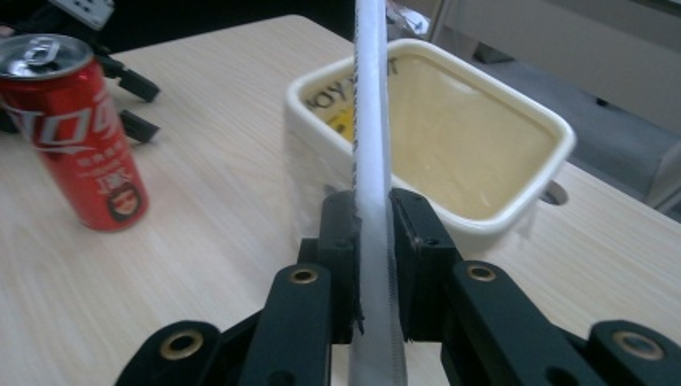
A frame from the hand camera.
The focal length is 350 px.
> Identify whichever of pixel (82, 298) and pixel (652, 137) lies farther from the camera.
pixel (652, 137)
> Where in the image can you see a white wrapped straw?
(371, 143)
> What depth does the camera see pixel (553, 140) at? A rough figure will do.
25 centimetres
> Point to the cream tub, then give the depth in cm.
(514, 217), 18 centimetres
